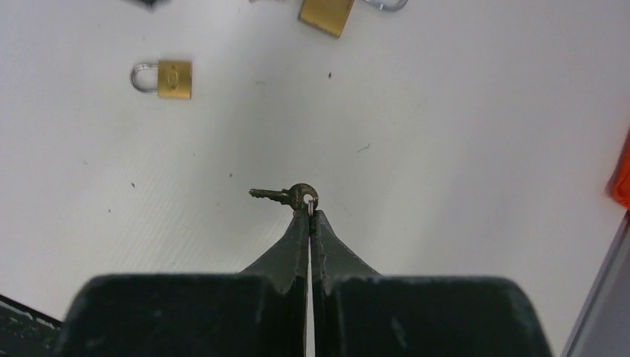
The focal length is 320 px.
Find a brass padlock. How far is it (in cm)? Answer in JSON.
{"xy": [174, 70], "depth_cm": 32.5}
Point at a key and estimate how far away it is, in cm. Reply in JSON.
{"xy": [290, 197], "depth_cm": 15.3}
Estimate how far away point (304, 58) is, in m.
0.358
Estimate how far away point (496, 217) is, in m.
0.401
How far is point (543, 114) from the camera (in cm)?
41.6
